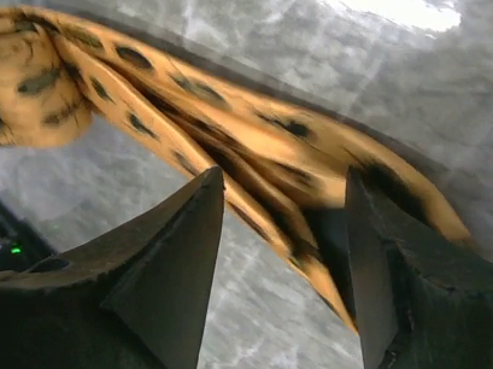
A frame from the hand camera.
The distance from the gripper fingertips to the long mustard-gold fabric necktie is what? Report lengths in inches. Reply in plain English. The long mustard-gold fabric necktie is 5.8 inches away.
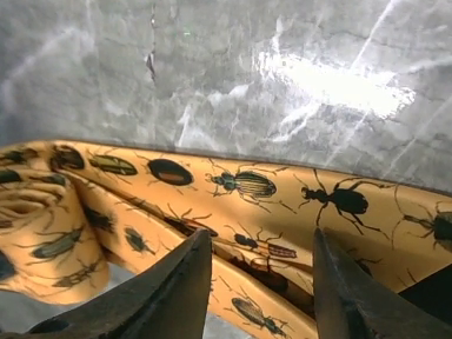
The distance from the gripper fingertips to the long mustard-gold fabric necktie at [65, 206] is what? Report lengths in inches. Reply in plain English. The long mustard-gold fabric necktie is 4.2 inches away.
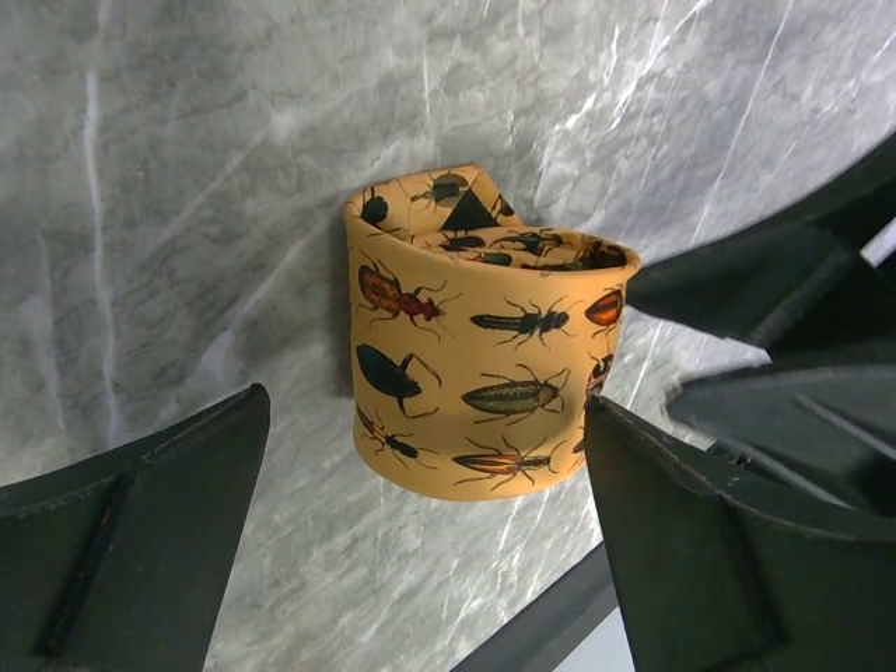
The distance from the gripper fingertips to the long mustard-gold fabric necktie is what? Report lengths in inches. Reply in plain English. The long mustard-gold fabric necktie is 1.3 inches away.
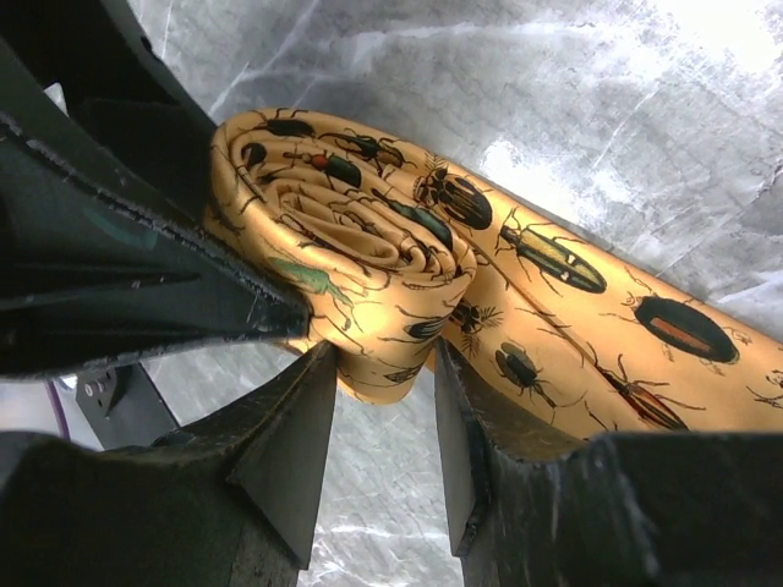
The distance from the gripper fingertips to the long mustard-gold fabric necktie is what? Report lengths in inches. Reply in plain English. The long mustard-gold fabric necktie is 1.3 inches away.
